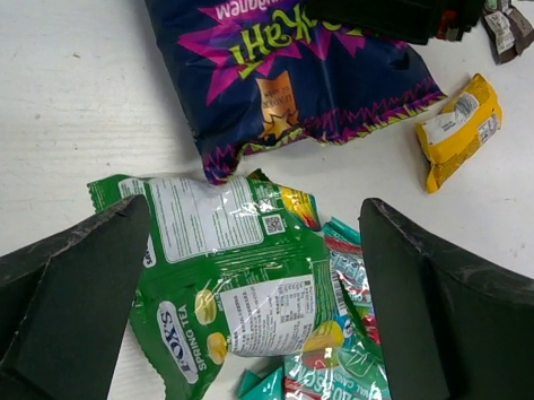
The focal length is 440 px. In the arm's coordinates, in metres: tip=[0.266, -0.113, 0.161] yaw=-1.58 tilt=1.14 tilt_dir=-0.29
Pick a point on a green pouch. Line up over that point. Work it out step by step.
Green pouch: pixel (239, 281)
Where the gripper would land: (139, 219)
Error right in the picture ≈ 0.041 m
Error up in the picture ≈ -0.034 m
Picture right, in the arm's axes = (cos(yaw), sin(yaw)) = (cos(-1.58), sin(-1.58)) = (-0.009, -1.000)
Picture up, in the arm's axes = (-sin(yaw), cos(yaw)) = (1.000, -0.009)
Move = error right · picture right + error up · picture up = 0.041 · (-0.009, -1.000) + (-0.034) · (1.000, -0.009) = (-0.034, -0.041) m
New position = tip + move = (0.266, -0.113) + (-0.034, -0.041) = (0.232, -0.154) m
Length of the move = √((-0.034)² + (-0.041)²) = 0.053 m
Lined up before moving (within 0.02 m)? 0.053 ≥ 0.02, so no
